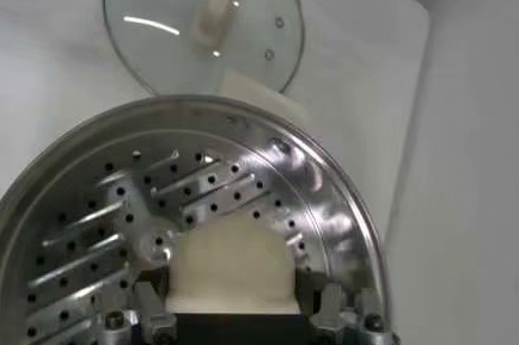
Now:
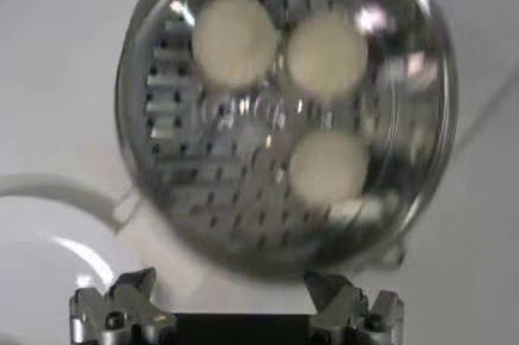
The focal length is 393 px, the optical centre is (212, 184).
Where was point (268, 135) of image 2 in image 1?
hidden
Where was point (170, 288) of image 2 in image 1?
out of view
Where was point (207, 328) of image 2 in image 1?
on the gripper
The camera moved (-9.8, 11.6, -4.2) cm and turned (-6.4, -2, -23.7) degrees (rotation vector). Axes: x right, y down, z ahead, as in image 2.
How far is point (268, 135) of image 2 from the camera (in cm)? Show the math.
Same point in image 1: hidden, so can't triangulate
Depth by eye ≈ 37.7 cm
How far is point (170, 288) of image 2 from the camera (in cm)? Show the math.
Same point in image 1: out of view, so can't triangulate
Depth by eye ≈ 51.8 cm
